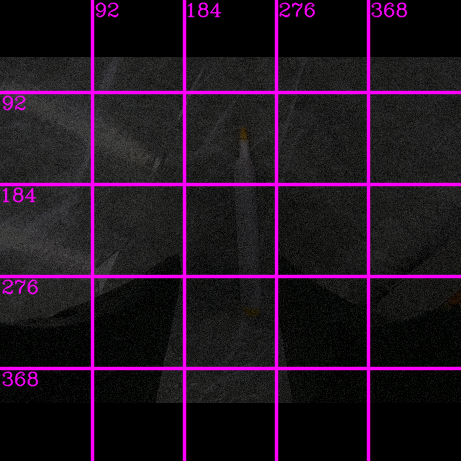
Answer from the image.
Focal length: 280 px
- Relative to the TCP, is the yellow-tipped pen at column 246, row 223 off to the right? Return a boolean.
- true
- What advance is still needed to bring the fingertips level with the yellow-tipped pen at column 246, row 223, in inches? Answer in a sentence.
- Counting only the direction the gripper points, the yellow-tipped pen at column 246, row 223 is ahead of the jaw tips by 1.2 in.
